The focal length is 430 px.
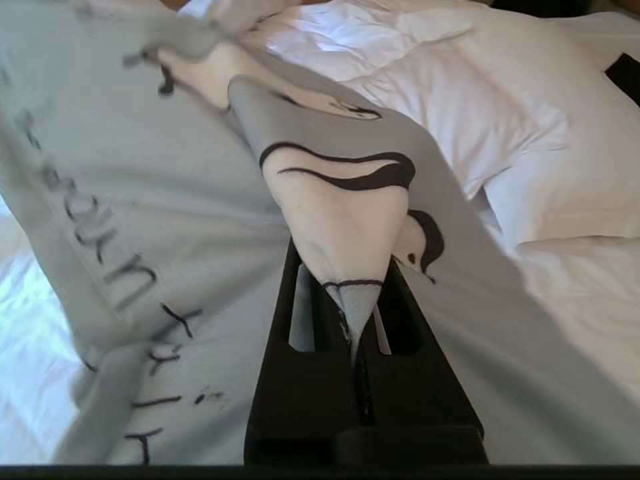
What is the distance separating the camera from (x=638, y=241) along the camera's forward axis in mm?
837

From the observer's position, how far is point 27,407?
55.0cm

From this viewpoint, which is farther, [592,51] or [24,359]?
[592,51]

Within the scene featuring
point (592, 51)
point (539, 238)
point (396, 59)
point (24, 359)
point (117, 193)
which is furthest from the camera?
point (592, 51)

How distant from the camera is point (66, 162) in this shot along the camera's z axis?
0.144 m

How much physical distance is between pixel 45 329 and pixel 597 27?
1.822 meters

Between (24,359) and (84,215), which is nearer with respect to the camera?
(84,215)

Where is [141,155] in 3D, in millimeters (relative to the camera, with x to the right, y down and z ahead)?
(-58, -27, 136)

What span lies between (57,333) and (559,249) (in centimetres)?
87.6

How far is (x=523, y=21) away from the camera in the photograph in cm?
106.9

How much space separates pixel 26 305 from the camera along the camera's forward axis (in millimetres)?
674

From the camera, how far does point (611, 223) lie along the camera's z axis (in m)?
0.804

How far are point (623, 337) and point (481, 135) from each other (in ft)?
1.370

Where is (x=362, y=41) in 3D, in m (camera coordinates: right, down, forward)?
(0.114, -0.543, 1.174)

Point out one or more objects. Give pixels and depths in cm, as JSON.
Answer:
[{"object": "bed", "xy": [611, 321], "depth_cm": 68.9}, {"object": "penguin pillow", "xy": [158, 201], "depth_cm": 13.0}]

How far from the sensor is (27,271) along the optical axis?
72.8 cm

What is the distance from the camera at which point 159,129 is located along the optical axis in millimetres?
141

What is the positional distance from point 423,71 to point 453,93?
89 millimetres
